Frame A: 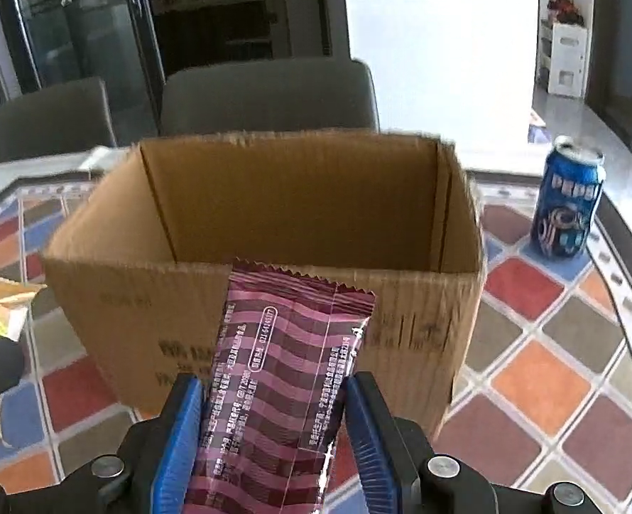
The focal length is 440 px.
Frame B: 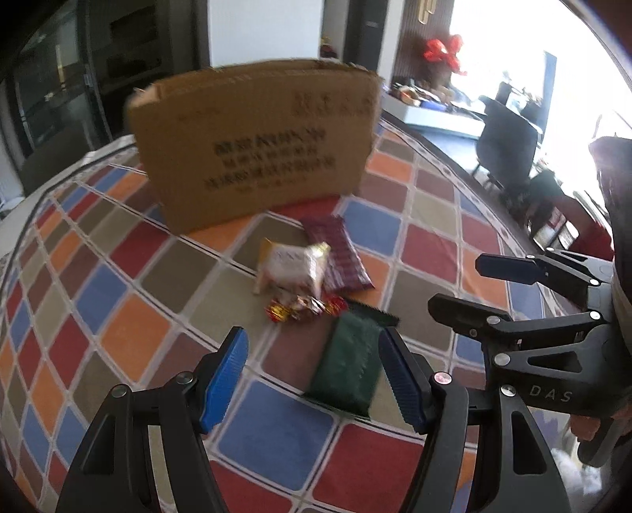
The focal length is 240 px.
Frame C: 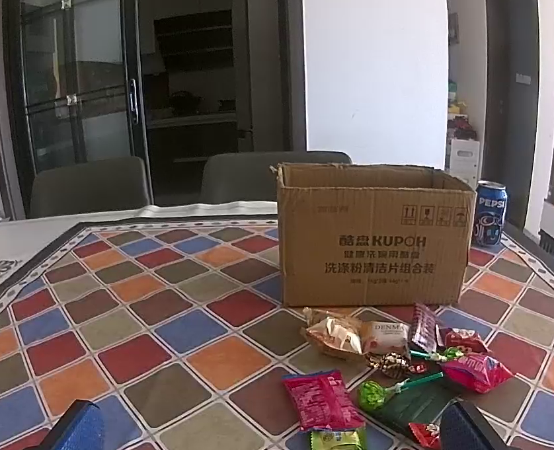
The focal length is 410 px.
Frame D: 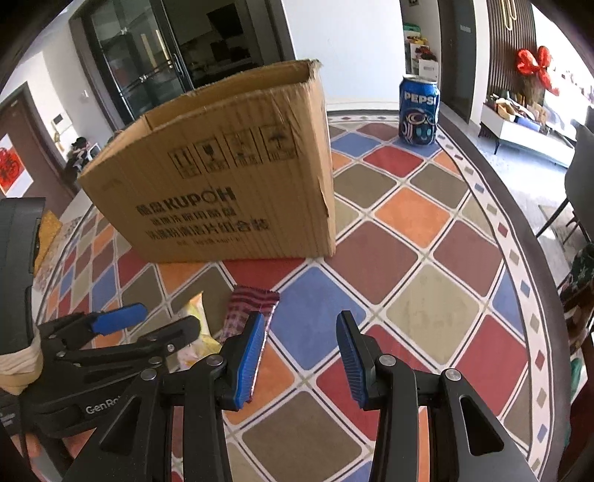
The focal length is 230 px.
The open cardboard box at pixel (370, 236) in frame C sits 0.449 m from the camera.
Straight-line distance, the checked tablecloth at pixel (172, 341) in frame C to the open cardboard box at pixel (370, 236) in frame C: 0.251 m.
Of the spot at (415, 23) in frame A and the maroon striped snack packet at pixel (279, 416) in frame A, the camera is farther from the spot at (415, 23) in frame A.
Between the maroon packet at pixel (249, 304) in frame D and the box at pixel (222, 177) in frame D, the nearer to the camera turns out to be the box.
